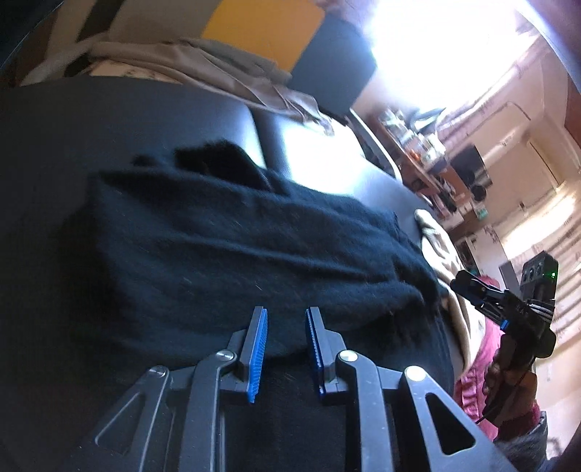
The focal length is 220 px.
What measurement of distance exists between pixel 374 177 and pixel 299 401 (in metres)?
0.506

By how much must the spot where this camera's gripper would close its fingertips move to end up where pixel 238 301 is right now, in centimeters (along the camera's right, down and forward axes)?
(-2.9, -0.4, 0.7)

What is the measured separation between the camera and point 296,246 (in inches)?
7.02

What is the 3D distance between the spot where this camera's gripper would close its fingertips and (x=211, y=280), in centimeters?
4.8

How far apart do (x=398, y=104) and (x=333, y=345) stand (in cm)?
177.0

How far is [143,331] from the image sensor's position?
9.7 cm

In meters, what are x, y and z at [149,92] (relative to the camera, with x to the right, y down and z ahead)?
(-0.197, -0.235, 0.220)

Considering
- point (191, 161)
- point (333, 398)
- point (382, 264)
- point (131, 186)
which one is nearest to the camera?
point (333, 398)

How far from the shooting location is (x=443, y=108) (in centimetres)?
113.5

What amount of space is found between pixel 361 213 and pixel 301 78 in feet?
2.569

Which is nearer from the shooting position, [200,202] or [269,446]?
[269,446]

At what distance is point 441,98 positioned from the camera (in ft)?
3.662

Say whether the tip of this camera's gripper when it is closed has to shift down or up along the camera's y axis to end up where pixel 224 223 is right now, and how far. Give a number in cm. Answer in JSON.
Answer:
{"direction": "up", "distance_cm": 5.6}

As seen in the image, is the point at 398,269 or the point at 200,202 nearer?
the point at 200,202

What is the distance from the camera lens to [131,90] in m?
0.203

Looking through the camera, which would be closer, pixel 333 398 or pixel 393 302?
pixel 333 398

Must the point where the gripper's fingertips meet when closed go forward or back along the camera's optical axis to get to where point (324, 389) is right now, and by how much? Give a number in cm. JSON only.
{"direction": "back", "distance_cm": 6.3}

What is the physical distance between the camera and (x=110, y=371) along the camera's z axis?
3.22 inches

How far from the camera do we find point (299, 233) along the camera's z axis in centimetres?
18.5

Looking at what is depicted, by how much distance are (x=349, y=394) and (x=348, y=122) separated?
41.60 inches

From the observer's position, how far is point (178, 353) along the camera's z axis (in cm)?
10.3

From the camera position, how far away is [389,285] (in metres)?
0.194

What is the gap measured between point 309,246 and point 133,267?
0.132 metres

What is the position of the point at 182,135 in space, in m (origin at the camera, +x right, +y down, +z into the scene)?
(-0.117, -0.135, 0.213)

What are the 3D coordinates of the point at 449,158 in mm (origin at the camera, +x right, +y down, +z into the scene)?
(1613, -923, 1617)

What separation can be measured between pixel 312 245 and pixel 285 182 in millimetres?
79

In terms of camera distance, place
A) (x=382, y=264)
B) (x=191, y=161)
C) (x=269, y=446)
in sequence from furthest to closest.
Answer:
(x=382, y=264) > (x=191, y=161) > (x=269, y=446)
